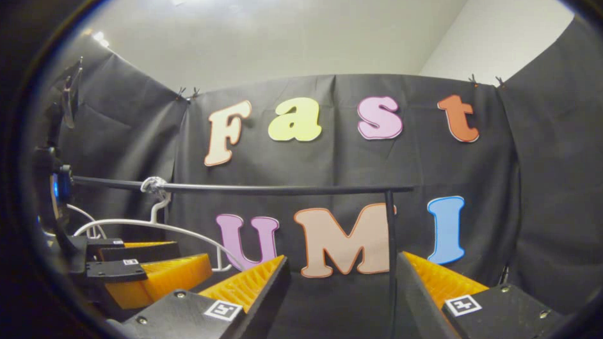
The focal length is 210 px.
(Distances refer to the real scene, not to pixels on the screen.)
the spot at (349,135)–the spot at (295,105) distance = 0.323 m
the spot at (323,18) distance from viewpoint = 1.231 m
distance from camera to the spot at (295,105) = 0.924 m
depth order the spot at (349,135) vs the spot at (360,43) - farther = the spot at (360,43)
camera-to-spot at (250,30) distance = 1.261 m
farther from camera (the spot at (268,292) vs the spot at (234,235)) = the spot at (234,235)
